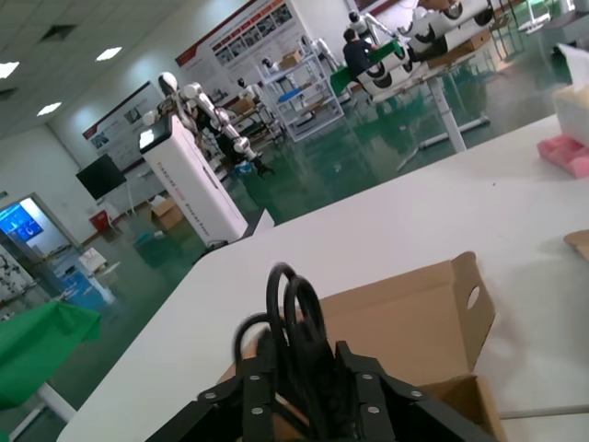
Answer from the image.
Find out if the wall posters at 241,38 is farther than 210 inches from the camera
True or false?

true

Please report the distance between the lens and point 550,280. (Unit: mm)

379 millimetres from the camera.

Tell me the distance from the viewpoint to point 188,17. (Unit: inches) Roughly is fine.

It's about 277 inches away.

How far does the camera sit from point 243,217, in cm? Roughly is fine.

281 centimetres, roughly.

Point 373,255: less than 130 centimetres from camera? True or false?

true

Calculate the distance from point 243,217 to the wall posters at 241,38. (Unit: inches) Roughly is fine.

It comes to 220 inches.

